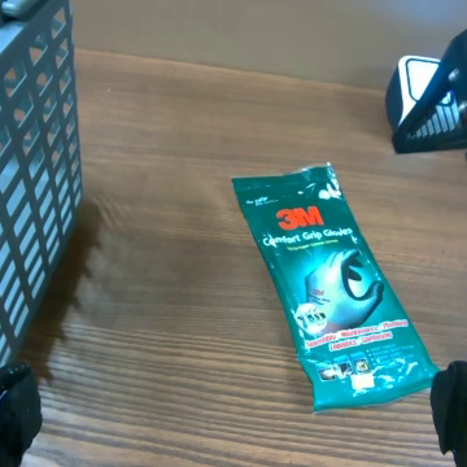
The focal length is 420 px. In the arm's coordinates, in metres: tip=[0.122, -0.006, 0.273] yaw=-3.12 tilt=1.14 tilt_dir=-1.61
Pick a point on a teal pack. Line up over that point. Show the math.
Teal pack: at (363, 356)
Spot straight below the gripper: below the picture
Gap right in the picture ≈ 0.149 m
Gap up in the picture ≈ 0.125 m
Picture right, in the arm's axes = (cos(yaw), sin(yaw)) = (cos(-3.12), sin(-3.12)) = (-1.000, -0.022)
Picture up, in the arm's axes = (-sin(yaw), cos(yaw)) = (0.022, -1.000)
Move = gap right · picture right + gap up · picture up = 0.149 · (-1.000, -0.022) + 0.125 · (0.022, -1.000) = (-0.146, -0.128) m
Goal = tip + move = (0.122, -0.006) + (-0.146, -0.128) = (-0.024, -0.134) m
Length of the move = √((-0.146)² + (-0.128)²) = 0.194 m
Lined up before moving (within 0.02 m)? 0.194 ≥ 0.02, so no
